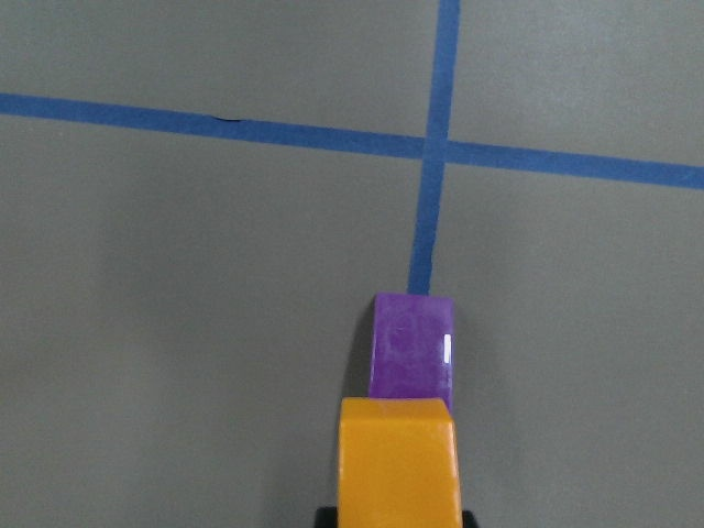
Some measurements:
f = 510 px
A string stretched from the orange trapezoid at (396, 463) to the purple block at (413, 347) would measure 5.9 centimeters.
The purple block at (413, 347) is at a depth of 19.5 centimeters.
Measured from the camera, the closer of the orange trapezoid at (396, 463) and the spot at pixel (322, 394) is the orange trapezoid at (396, 463).
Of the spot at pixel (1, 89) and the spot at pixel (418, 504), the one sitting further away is the spot at pixel (1, 89).
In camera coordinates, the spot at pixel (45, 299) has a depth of 23.4 centimeters.
